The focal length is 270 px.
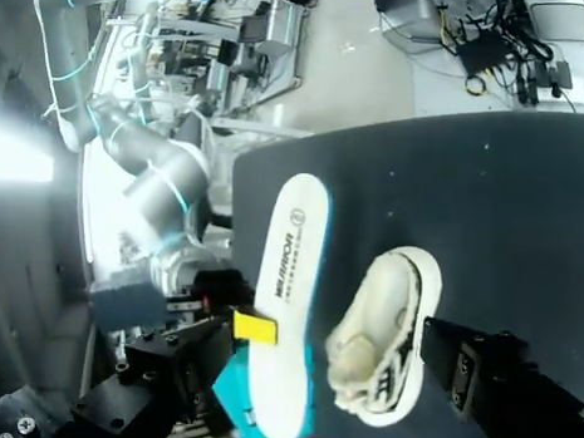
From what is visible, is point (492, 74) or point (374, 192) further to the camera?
point (492, 74)

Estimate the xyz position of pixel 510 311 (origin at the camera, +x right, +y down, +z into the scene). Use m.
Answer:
(0.211, 0.090, 0.182)

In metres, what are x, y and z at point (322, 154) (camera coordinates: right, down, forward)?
(0.048, -0.105, 0.425)

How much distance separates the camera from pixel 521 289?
0.573 feet

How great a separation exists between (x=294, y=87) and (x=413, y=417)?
197.2 centimetres

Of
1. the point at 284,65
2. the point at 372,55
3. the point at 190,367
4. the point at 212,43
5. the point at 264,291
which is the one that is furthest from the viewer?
the point at 212,43

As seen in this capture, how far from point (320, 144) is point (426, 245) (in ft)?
0.791

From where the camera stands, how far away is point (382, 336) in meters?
0.292

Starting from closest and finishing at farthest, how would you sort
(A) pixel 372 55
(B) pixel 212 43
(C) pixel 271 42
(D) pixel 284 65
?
1. (A) pixel 372 55
2. (C) pixel 271 42
3. (D) pixel 284 65
4. (B) pixel 212 43

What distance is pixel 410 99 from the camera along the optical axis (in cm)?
104.2

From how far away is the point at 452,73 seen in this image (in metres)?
0.772

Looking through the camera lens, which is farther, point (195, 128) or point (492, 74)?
point (195, 128)

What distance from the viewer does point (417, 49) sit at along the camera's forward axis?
0.833m

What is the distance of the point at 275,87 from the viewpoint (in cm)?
189.3

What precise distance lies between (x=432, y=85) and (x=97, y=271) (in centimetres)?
567.1

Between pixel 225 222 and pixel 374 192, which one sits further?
pixel 225 222

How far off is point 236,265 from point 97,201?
4706mm

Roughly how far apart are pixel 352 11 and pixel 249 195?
1.488 m

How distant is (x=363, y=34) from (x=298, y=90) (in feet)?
2.177

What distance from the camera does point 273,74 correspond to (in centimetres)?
192.5

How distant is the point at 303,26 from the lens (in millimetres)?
1723

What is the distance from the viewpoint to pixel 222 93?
117.21 inches

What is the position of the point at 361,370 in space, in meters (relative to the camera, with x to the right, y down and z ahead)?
(0.075, 0.174, 0.261)
